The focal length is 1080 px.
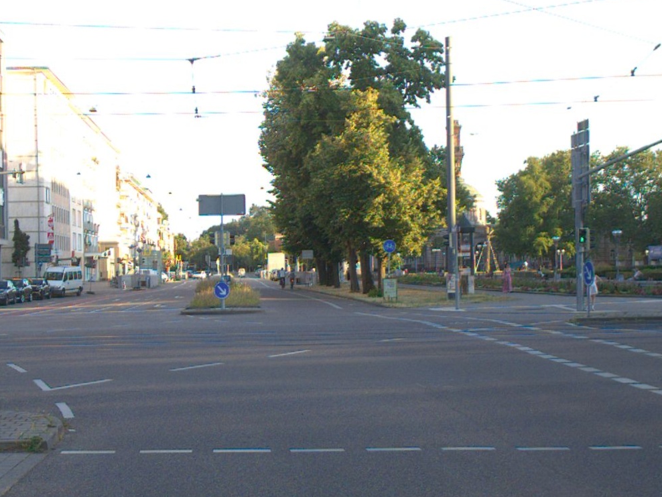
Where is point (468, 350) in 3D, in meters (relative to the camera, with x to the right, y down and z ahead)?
(2.54, 1.81, 20.31)

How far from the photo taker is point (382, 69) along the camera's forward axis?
7173cm

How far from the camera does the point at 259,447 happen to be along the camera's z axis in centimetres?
993

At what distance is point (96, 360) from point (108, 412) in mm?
6635

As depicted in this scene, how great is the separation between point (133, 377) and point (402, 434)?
6342mm

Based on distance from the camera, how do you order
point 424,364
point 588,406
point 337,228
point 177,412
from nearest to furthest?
point 177,412 < point 588,406 < point 424,364 < point 337,228

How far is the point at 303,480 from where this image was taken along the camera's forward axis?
8.40 m

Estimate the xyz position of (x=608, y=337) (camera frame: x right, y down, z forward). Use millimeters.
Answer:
(5804, 1766, 23117)

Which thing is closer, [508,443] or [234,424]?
[508,443]

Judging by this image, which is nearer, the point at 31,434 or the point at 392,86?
the point at 31,434

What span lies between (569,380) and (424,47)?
54118mm

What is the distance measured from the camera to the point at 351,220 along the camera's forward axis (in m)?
61.9

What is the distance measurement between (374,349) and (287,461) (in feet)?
38.2

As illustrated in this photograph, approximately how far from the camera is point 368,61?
6808cm

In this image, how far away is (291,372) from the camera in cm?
1669

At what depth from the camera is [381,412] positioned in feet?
41.3

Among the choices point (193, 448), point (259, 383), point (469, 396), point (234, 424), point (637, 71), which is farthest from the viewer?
point (637, 71)

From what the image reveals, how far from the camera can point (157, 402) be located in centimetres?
1321

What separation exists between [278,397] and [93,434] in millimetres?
3703

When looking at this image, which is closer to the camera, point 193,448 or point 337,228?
point 193,448

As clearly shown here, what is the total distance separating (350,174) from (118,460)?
5172 centimetres

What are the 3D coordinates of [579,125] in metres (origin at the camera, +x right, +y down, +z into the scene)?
(10.12, -4.77, 45.17)

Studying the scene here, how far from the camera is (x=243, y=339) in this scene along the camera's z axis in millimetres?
24067
